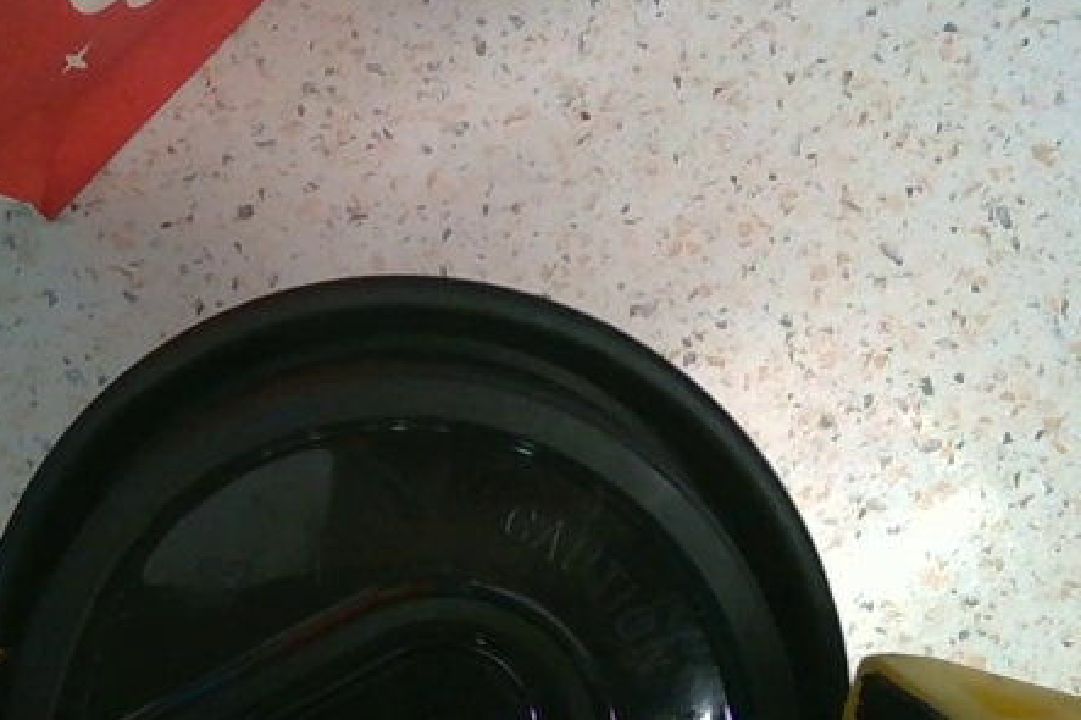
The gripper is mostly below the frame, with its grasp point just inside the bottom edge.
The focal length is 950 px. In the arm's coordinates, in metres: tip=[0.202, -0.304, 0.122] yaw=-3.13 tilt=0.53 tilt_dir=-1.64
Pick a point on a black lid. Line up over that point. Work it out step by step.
Black lid: pixel (418, 601)
Spot straight below the gripper: (430, 701)
Offset right in the picture: about -0.002 m
Offset up in the picture: about 0.011 m
Picture right, in the arm's axes = (cos(yaw), sin(yaw)) = (cos(-3.13), sin(-3.13)) = (-1.000, -0.012)
Picture up, in the arm's axes = (-sin(yaw), cos(yaw)) = (0.012, -1.000)
Move = offset right * picture right + offset up * picture up = -0.002 * (-1.000, -0.012) + 0.011 * (0.012, -1.000) = (0.002, -0.011) m
New position = tip + move = (0.202, -0.304) + (0.002, -0.011) = (0.204, -0.315) m
Distance to move = sqrt(0.002^2 + (-0.011)^2) = 0.011 m
Lined up to begin with (within 0.02 m)? 0.011 < 0.02, so yes
